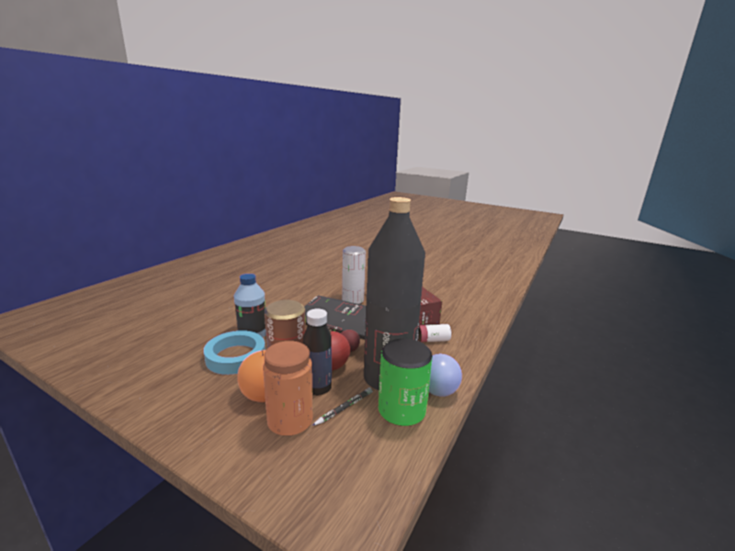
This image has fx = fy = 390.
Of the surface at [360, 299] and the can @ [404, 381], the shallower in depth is the can @ [404, 381].
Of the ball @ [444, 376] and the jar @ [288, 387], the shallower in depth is the jar.
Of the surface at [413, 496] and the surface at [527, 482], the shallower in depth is the surface at [413, 496].
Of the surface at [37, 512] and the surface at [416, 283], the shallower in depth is the surface at [416, 283].
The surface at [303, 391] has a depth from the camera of five hundred twenty-five millimetres.
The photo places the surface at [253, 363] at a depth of five hundred eighty-four millimetres.
